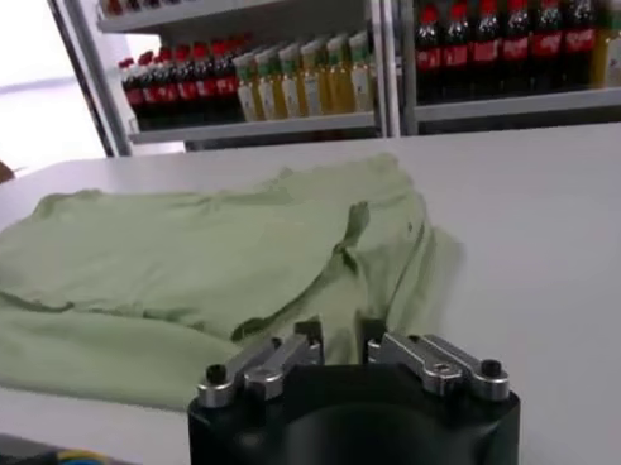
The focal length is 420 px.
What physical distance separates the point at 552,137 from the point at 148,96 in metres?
1.249

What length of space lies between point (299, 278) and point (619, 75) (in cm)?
106.1

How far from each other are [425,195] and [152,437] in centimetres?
35.7

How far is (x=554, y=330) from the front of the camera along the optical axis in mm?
262

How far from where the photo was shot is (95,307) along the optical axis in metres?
0.355

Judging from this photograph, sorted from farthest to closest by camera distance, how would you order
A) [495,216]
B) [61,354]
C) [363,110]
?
[363,110]
[495,216]
[61,354]

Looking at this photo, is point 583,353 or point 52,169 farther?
point 52,169

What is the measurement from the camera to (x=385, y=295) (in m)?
0.312

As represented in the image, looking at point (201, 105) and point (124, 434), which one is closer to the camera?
point (124, 434)

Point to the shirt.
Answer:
[172, 267]

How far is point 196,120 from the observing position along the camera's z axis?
4.581 ft

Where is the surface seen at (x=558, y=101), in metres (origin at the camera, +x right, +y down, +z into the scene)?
(0.617, -0.325, 1.011)

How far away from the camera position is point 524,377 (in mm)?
236

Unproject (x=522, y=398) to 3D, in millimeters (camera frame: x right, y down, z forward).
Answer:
(117, 92, 224)

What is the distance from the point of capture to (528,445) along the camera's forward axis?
200 mm

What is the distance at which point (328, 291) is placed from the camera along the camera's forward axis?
1.063ft

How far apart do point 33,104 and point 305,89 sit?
6.524 ft

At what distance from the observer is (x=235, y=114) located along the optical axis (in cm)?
135.3
